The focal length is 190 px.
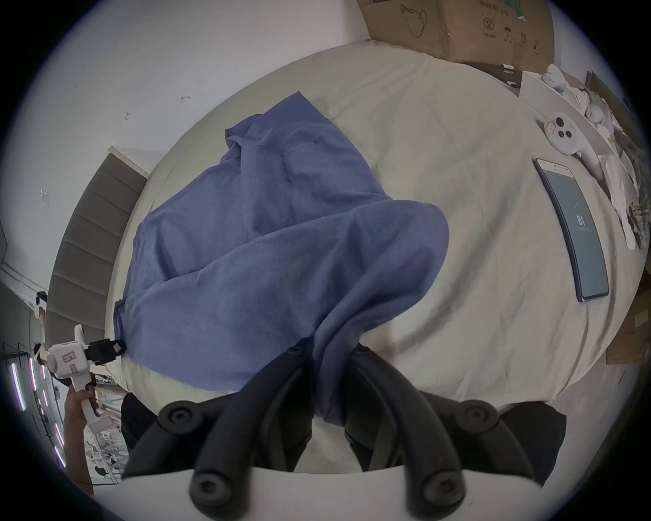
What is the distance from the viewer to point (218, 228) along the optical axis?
0.734 feet

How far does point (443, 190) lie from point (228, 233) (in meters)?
0.232

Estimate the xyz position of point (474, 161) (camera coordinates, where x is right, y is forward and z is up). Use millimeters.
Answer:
(146, 135, 97)

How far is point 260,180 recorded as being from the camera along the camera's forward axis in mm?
188

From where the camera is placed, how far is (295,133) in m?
0.212

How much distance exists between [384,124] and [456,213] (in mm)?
142

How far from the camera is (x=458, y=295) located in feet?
0.365

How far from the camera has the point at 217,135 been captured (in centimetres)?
38.1

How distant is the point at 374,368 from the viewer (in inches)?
2.81

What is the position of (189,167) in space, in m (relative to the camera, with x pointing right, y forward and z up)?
(-0.345, 0.373, 0.236)

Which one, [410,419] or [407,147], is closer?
[410,419]

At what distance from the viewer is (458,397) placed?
0.087 m

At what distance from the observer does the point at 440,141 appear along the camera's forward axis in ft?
0.507

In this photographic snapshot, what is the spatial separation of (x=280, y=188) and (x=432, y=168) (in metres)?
0.152

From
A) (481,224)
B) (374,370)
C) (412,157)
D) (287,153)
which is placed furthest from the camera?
(287,153)

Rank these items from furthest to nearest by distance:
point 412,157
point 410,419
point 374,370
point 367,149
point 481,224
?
point 367,149
point 412,157
point 481,224
point 374,370
point 410,419

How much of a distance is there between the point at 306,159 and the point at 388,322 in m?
0.179

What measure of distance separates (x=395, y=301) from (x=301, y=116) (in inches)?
10.46

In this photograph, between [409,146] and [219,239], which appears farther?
[219,239]

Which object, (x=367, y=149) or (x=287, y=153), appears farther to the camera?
(x=287, y=153)

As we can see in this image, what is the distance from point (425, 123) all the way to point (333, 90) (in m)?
0.206

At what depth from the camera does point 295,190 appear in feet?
0.612

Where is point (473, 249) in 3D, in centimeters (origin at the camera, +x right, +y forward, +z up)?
(11.0, 11.6, 0.8)
